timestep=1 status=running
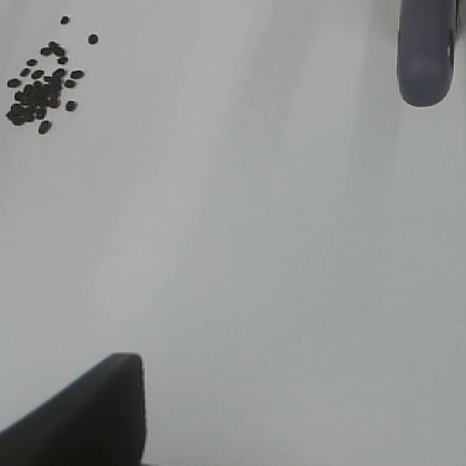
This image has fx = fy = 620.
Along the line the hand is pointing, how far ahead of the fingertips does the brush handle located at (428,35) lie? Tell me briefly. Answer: 21.9 centimetres from the fingertips.
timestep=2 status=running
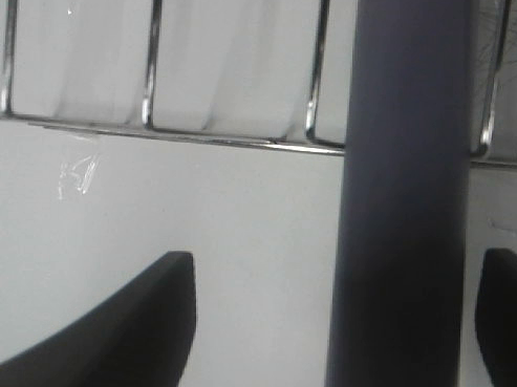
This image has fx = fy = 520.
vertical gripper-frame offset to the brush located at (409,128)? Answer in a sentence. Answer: It's 3.8 centimetres up.
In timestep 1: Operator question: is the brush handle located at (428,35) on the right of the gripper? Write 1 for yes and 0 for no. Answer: 1
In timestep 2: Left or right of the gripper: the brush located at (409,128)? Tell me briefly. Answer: Right.
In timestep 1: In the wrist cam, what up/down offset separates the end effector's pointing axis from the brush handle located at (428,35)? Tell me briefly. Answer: 5.5 centimetres up in the wrist view.
